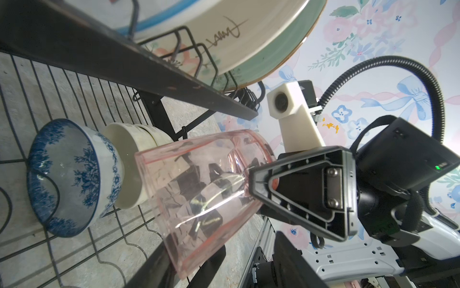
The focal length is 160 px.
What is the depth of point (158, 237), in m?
0.29
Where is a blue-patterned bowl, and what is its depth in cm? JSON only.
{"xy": [74, 163], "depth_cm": 21.2}
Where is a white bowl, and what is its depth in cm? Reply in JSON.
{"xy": [130, 138], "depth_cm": 20.6}
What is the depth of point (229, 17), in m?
0.13
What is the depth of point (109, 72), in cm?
6.3
